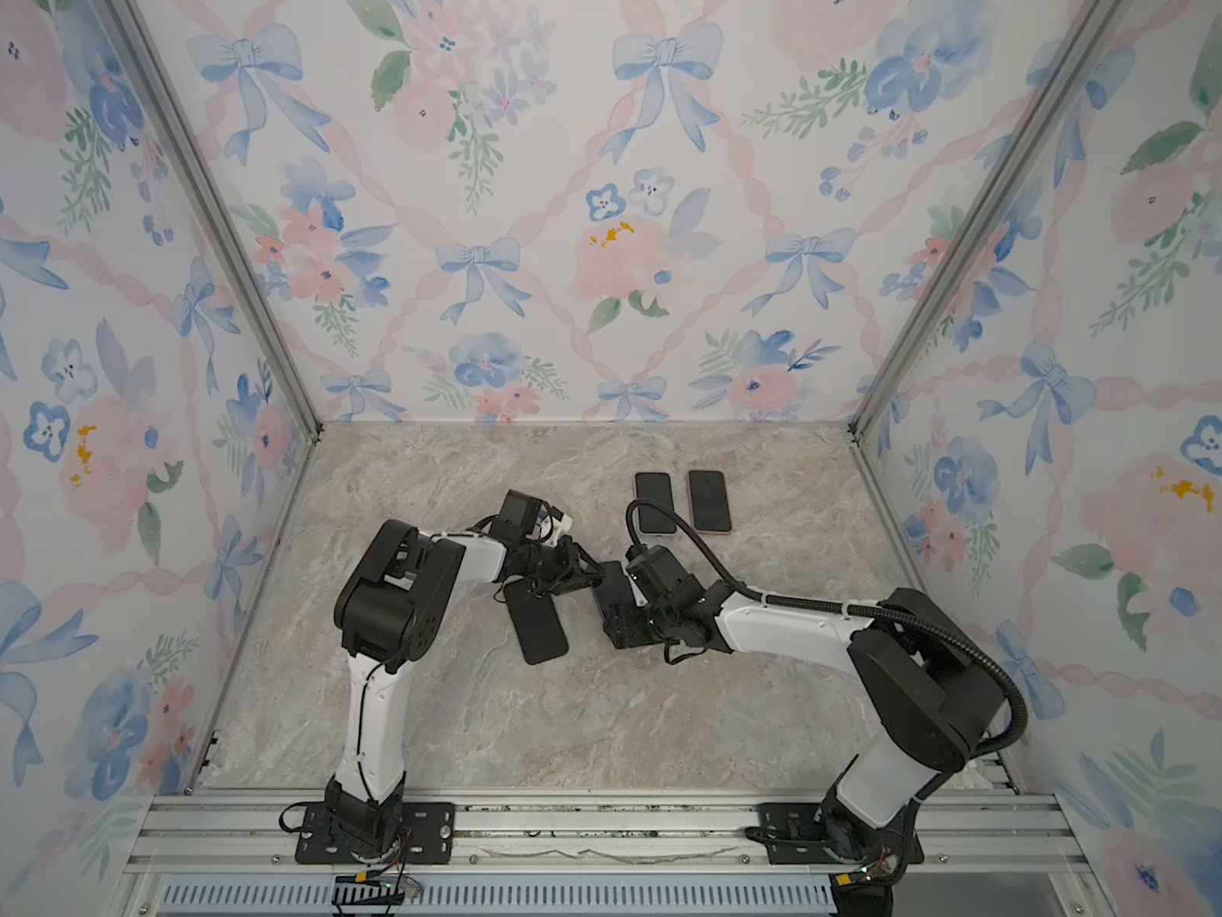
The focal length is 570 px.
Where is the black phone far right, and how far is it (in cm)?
(710, 512), 108.6 cm
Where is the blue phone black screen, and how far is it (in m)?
(654, 490), 1.122 m
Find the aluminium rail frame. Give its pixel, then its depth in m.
(1035, 834), 0.775 m
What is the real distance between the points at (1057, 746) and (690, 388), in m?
0.824
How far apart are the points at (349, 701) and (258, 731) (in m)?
0.345
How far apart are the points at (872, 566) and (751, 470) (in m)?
0.280
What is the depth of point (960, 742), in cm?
45.5
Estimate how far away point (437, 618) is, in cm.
55.8
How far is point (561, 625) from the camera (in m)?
0.943
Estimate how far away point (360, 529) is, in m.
1.068
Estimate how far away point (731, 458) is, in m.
1.183
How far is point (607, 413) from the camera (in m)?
1.252
